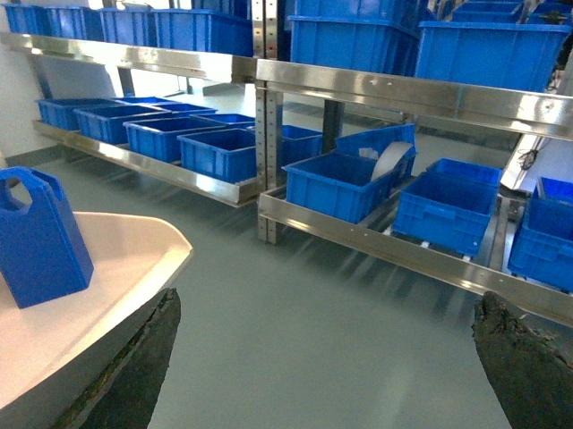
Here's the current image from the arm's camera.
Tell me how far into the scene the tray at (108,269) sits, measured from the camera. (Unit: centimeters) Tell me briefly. Maybe 28.6 cm.
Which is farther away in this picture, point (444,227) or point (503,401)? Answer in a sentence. Point (444,227), it's more distant.
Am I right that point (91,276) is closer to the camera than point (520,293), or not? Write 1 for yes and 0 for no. 1
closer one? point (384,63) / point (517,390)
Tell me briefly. Going with point (517,390).
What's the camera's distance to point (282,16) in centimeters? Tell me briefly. 139.4 cm from the camera.
